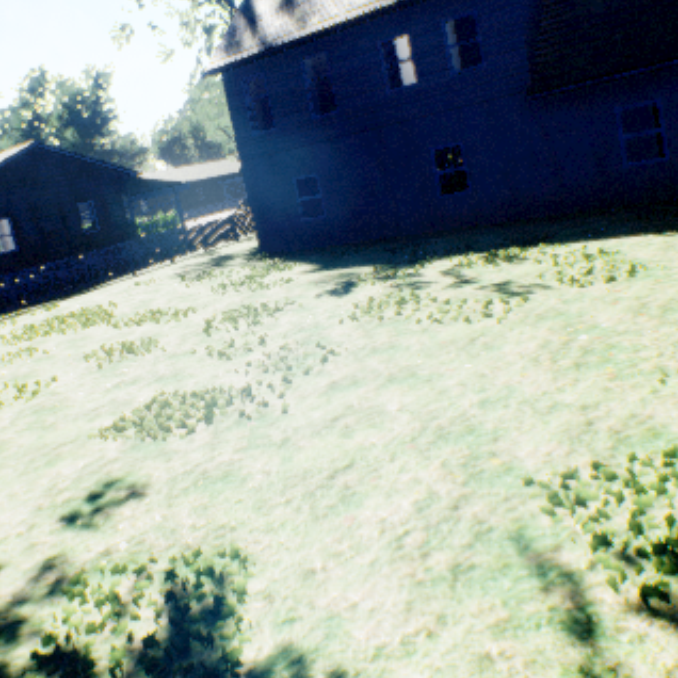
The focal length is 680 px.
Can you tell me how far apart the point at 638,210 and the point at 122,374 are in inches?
528

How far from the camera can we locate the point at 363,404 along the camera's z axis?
26.3 feet

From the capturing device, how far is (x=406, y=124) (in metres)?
21.1

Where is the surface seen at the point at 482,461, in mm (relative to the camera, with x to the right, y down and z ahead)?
(1166, 1006, 6193)

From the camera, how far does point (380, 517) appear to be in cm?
555

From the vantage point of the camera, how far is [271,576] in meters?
4.97

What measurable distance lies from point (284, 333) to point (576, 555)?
7904mm

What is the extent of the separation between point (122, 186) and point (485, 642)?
35.0 m

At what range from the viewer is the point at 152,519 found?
6080 mm

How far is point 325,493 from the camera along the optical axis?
6.06 metres

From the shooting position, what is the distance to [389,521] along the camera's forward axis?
5471 mm

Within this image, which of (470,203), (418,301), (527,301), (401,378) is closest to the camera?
(401,378)

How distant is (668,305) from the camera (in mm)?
9662

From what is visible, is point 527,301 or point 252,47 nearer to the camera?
point 527,301

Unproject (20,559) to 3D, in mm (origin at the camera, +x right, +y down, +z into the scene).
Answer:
(-2758, 1894, 5723)

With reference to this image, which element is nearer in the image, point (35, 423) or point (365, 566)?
point (365, 566)

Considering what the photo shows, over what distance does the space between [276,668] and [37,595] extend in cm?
221

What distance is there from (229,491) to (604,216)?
14657 millimetres

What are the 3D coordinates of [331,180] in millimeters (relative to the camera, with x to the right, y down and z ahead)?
(-331, -5413, 22859)

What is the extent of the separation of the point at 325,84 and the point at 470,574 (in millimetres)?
20319

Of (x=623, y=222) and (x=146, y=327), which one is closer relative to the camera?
(x=146, y=327)

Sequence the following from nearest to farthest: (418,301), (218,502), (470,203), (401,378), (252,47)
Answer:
1. (218,502)
2. (401,378)
3. (418,301)
4. (470,203)
5. (252,47)

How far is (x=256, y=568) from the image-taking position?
5102 millimetres
